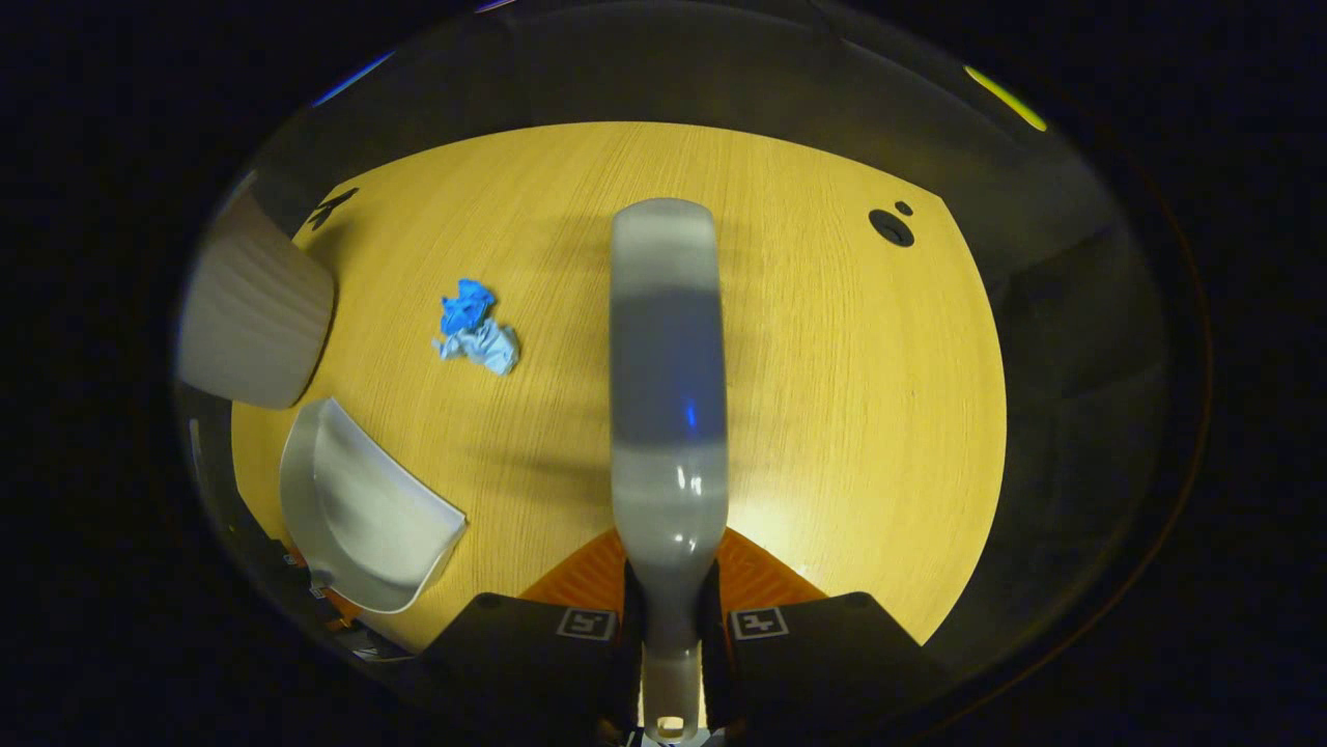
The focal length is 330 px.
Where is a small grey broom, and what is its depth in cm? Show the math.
Position in the image: (667, 374)
Opposite edges: (612, 473), (727, 471)
Size in pixels = √((727 - 612)² + (473 - 471)²) = 115 px
True size ≈ 3.5 cm
Distance from the camera = focal length × true size / size in pixels = 330 × 3.5 / 115 = 10.0 cm
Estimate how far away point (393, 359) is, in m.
0.211
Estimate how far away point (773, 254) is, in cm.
23.4
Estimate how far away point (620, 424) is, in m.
0.098
